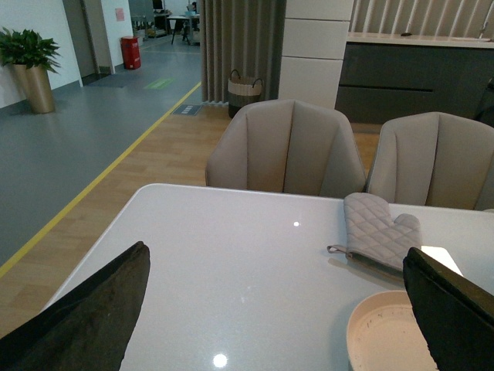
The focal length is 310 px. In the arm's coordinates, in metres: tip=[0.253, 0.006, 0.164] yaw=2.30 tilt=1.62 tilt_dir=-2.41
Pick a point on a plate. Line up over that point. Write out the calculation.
Plate: at (384, 338)
Where the gripper would land: below the picture
Offset right in the picture ≈ 0.204 m
Offset up in the picture ≈ 0.215 m
Picture right, in the arm's axes = (cos(yaw), sin(yaw)) = (cos(2.30), sin(2.30)) = (-0.666, 0.746)
Picture up, in the arm's axes = (-sin(yaw), cos(yaw)) = (-0.746, -0.666)
Move = offset right · picture right + offset up · picture up = 0.204 · (-0.666, 0.746) + 0.215 · (-0.746, -0.666) = (-0.296, 0.009) m
Goal = tip + move = (0.253, 0.006) + (-0.296, 0.009) = (-0.043, 0.015) m
Distance to move = √((-0.296)² + 0.009²) = 0.296 m
Lined up before the move (within 0.02 m)? 0.296 ≥ 0.02, so no
